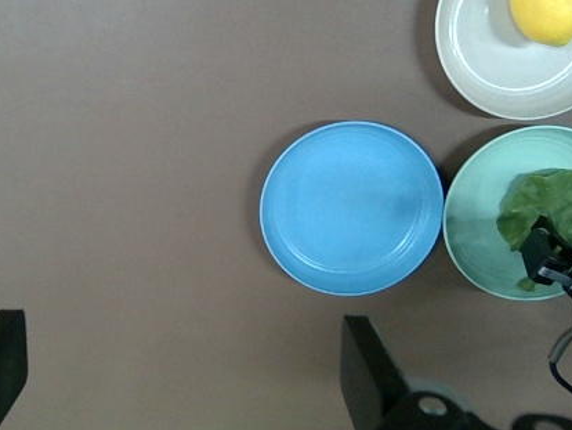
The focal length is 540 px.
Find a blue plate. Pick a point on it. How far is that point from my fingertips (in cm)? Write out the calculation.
Where the fingertips would meet: pixel (184, 341), depth ~ 16.4 cm
Blue plate: pixel (354, 195), depth ~ 59.3 cm
Forward = object depth - fingertip depth = 59.3 - 16.4 = 42.9 cm
Right of the fingertips ~ 16.1 cm
Down from the fingertips ~ 0.1 cm
Distance = sqrt(forward**2 + right**2 + down**2) = sqrt(42.9**2 + 16.1**2 + 0.1**2) = 45.8 cm
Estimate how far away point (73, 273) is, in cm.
63.0
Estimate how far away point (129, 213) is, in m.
0.614
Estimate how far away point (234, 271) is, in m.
0.622
